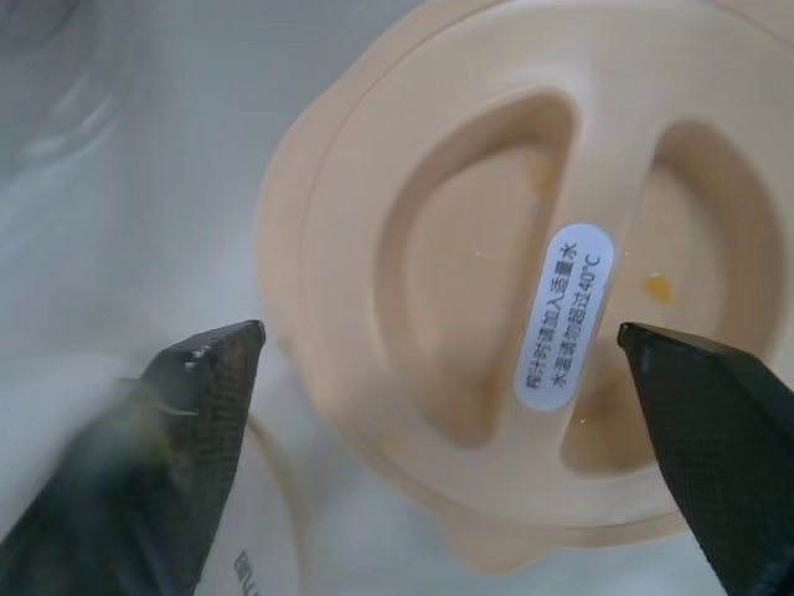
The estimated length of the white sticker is 3.9 cm.
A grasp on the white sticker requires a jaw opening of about 1.3 cm.
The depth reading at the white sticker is 9.5 cm.
